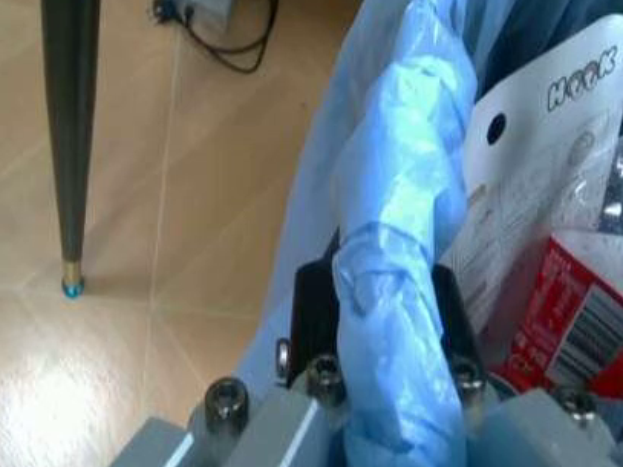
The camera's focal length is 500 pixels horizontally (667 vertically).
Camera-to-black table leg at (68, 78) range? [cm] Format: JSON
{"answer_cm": 46.8}
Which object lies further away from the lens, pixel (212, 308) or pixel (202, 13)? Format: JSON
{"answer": "pixel (202, 13)"}
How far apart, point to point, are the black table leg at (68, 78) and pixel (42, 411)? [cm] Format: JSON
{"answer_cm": 44.4}
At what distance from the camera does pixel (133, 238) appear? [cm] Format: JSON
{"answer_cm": 84.8}
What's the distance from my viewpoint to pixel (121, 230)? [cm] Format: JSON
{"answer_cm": 84.6}
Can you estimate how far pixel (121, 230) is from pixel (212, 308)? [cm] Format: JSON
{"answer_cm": 18.1}
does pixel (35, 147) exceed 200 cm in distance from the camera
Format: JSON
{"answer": false}
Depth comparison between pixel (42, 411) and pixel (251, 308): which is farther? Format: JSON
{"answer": "pixel (251, 308)"}
